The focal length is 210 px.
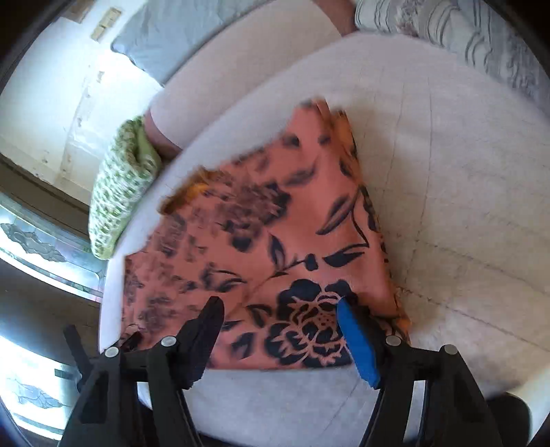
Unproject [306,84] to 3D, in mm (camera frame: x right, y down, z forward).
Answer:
(46, -257, 273)

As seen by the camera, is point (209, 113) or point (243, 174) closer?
point (243, 174)

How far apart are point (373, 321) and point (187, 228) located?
241mm

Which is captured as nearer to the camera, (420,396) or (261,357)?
(420,396)

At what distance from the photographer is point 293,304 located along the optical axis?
0.133 m

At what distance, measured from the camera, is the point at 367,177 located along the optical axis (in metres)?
0.147

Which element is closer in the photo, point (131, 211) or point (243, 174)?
point (243, 174)

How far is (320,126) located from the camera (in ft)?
0.500

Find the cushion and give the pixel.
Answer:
(464, 206)

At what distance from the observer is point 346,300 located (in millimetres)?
104

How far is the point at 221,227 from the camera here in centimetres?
20.8

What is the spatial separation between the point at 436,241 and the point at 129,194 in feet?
2.424

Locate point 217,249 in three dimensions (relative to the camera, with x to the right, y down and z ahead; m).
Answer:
(-0.059, 0.008, 0.200)

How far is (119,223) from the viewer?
59.0 cm

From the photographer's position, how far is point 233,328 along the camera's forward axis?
149 mm

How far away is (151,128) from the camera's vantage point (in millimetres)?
533

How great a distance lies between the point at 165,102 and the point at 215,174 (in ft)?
1.518

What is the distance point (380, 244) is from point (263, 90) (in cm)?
43.7
